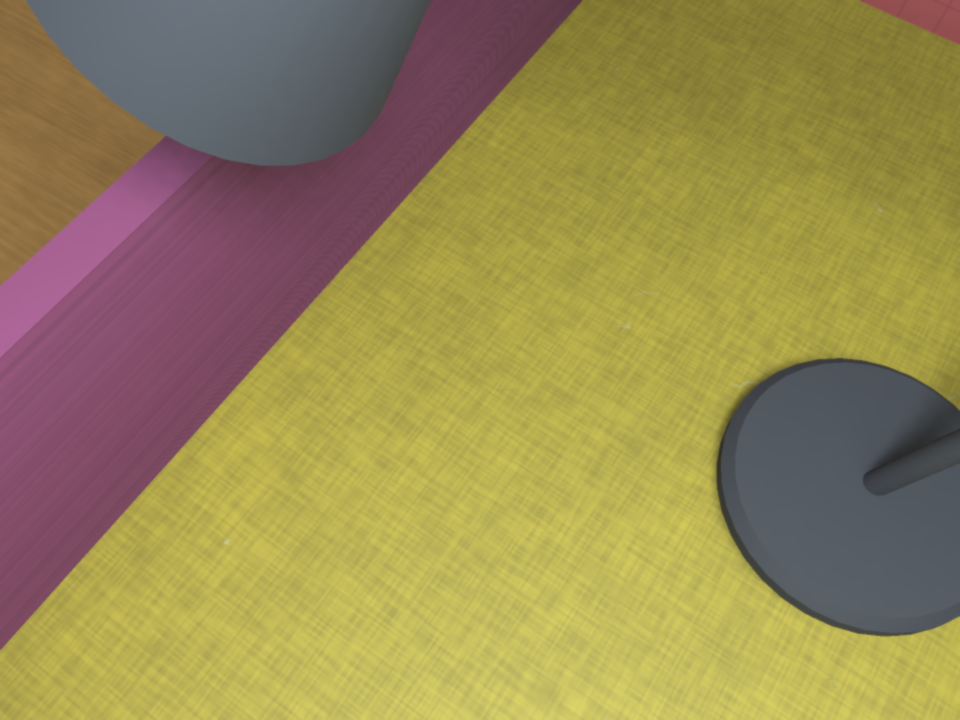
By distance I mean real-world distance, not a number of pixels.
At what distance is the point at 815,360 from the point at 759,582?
4.33 inches

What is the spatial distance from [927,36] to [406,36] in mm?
469

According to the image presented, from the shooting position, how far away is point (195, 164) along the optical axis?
0.320 meters

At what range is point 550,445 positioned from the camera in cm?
42.0

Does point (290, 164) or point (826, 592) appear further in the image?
point (826, 592)

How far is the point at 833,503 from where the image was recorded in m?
0.391

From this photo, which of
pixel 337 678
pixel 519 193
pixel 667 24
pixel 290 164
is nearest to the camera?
pixel 290 164

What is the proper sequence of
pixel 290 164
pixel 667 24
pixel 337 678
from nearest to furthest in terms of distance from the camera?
pixel 290 164
pixel 337 678
pixel 667 24

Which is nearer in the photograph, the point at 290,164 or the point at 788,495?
the point at 290,164

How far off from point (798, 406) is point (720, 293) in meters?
0.077

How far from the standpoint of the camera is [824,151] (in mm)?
506

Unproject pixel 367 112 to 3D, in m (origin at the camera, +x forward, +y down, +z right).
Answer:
(0.220, -0.060, -0.027)

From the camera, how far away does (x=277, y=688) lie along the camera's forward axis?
0.368m

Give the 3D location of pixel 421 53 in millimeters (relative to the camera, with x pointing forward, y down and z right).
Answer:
(416, -142, -27)

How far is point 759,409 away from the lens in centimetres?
41.1

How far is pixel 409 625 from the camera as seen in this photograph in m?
0.381

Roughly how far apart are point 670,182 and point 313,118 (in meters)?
0.326

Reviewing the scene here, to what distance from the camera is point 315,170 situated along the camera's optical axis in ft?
1.276

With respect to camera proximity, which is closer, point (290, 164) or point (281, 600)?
point (290, 164)

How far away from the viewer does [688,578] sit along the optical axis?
1.289 ft

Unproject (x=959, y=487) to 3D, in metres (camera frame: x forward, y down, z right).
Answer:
(0.396, 0.056, 0.211)

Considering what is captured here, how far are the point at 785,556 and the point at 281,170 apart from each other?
0.866ft

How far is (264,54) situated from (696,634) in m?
0.300
